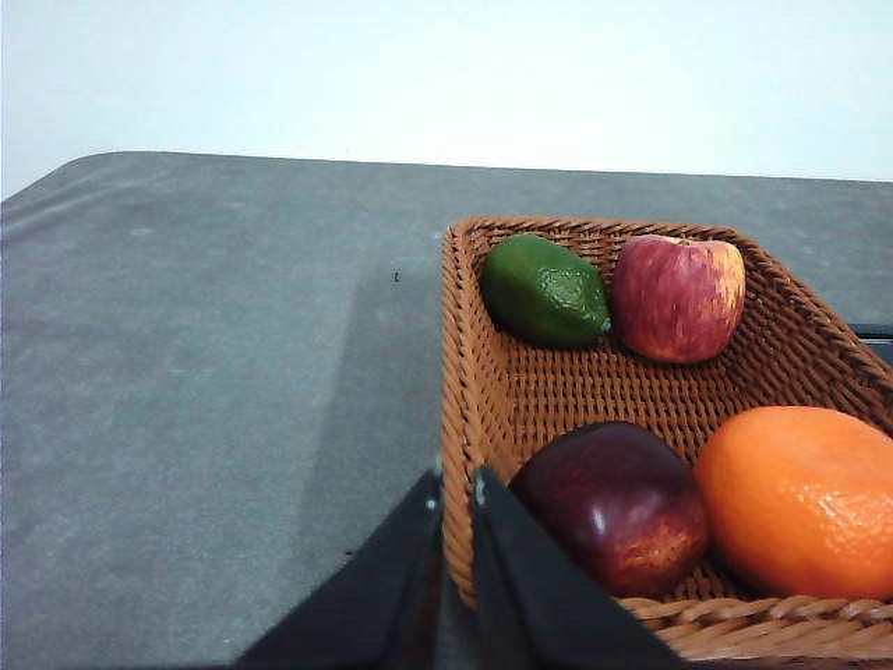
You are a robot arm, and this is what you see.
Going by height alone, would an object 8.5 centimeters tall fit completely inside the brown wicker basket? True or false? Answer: false
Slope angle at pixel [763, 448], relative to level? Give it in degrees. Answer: 22 degrees
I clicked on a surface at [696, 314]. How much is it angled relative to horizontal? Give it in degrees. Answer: 76 degrees
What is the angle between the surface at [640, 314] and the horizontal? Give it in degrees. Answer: 87 degrees
